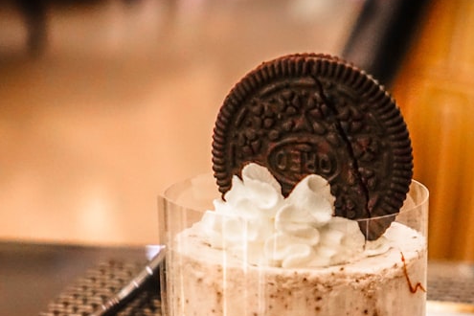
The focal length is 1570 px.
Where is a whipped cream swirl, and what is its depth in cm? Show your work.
Location: (283, 224)
Opposite edges: (209, 211), (383, 243)
Span in pixels = √((383 − 209)² + (243 − 211)²) = 177 px
True span ≈ 4.1 cm
Depth = focal length × true span / span in pixels = 1570 × 4.1 / 177 = 36.4 cm
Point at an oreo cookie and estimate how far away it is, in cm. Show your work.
Location: (318, 134)
Opposite edges: (226, 98), (410, 170)
Span in pixels = √((410 − 226)² + (170 − 98)²) = 198 px
True span ≈ 4.6 cm
Depth = focal length × true span / span in pixels = 1570 × 4.6 / 198 = 36.5 cm
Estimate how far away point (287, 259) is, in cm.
35.6
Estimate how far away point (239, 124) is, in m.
0.371
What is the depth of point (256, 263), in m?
0.356
